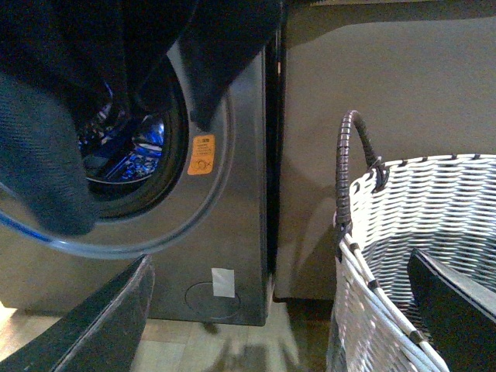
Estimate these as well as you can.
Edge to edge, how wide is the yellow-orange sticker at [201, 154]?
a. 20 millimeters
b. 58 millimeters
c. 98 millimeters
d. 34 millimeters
d
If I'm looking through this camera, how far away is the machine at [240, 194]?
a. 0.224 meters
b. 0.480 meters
b
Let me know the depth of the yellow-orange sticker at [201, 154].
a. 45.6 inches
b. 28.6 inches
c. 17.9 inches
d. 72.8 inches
c
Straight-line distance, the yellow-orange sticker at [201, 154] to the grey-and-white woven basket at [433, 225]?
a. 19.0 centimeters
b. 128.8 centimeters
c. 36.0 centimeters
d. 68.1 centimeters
c
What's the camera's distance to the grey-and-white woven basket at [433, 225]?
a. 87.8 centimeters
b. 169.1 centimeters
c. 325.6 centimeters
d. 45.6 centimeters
d
